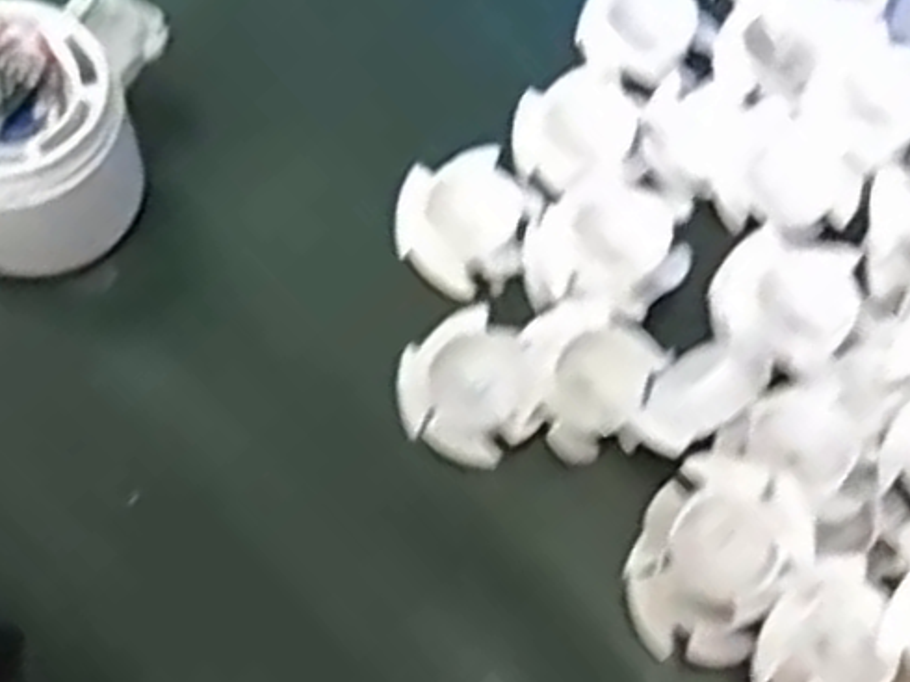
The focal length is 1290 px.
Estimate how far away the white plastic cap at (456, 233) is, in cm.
37.3
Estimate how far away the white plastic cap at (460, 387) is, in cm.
35.3
